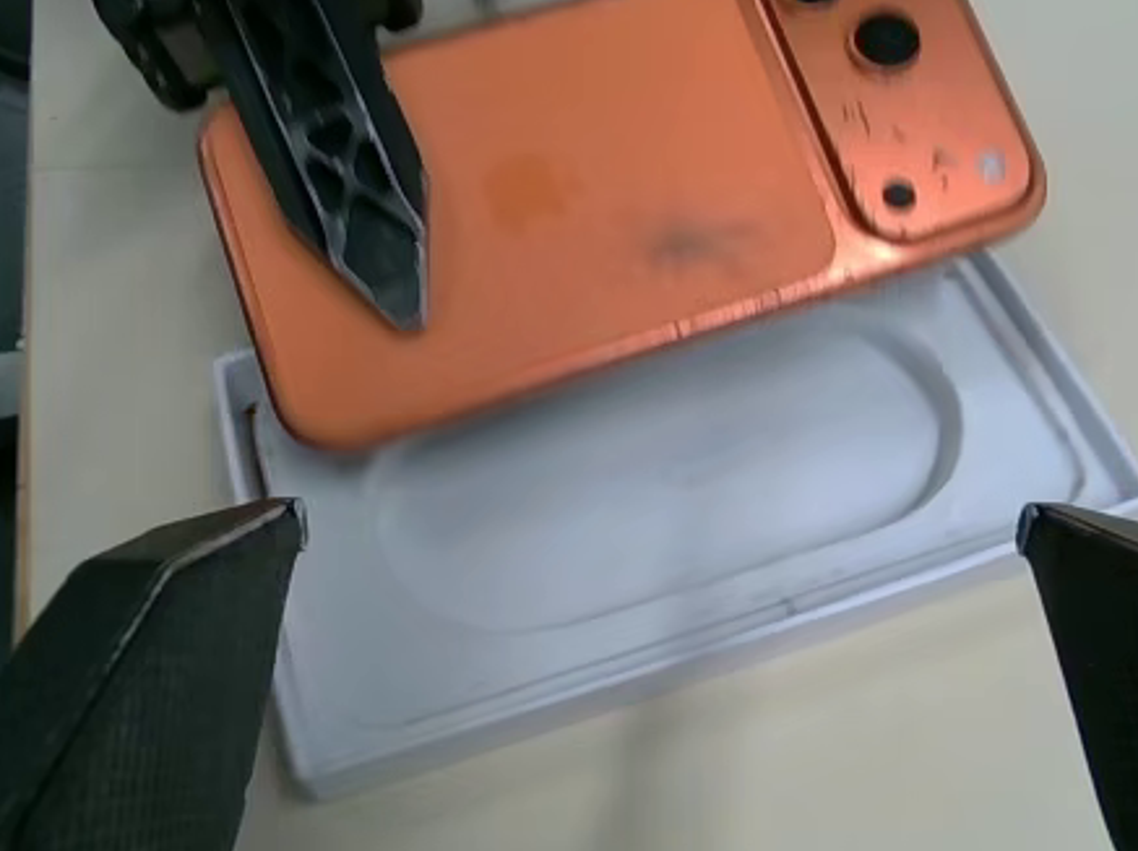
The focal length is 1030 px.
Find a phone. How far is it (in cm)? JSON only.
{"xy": [670, 157], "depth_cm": 20.0}
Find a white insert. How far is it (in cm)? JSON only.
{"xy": [532, 566], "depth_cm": 22.1}
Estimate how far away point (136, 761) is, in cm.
6.5
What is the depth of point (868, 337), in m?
0.25
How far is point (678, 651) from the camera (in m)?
0.21
